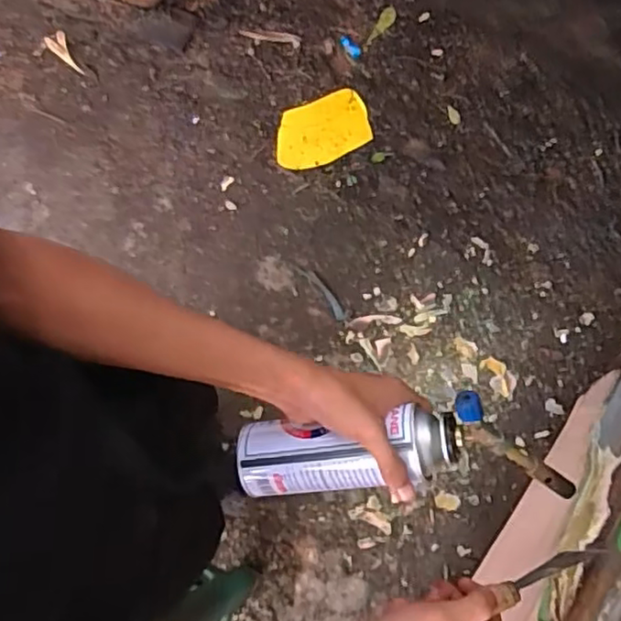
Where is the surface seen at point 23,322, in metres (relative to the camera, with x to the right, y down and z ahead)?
(-0.194, 0.008, 0.436)

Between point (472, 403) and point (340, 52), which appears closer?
point (472, 403)

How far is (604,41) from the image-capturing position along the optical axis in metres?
1.288

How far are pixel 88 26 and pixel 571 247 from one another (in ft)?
3.842

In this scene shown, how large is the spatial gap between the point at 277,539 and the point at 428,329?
526 millimetres

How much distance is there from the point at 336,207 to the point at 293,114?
236 millimetres

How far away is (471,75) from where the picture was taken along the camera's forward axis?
143.1cm

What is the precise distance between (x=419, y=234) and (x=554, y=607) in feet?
3.037

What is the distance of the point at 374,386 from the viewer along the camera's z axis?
1.750 ft

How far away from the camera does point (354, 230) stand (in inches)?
53.73

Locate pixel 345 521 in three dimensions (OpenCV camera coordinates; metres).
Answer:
(0.069, 0.413, 1.260)

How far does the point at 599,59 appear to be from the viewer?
1.328 metres

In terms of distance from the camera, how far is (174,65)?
1.441 metres

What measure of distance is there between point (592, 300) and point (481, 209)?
29.5 centimetres

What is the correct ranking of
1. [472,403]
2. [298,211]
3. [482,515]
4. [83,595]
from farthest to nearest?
[298,211] > [482,515] > [472,403] > [83,595]

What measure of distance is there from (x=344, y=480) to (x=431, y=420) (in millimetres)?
89

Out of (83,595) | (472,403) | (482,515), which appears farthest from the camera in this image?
(482,515)

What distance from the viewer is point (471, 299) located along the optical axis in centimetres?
134.1

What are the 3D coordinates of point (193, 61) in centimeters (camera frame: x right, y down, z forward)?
(-26.2, -55.8, 144.9)

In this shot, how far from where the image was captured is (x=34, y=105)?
1437 mm

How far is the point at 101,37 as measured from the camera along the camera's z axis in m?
1.451

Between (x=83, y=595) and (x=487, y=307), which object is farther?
(x=487, y=307)
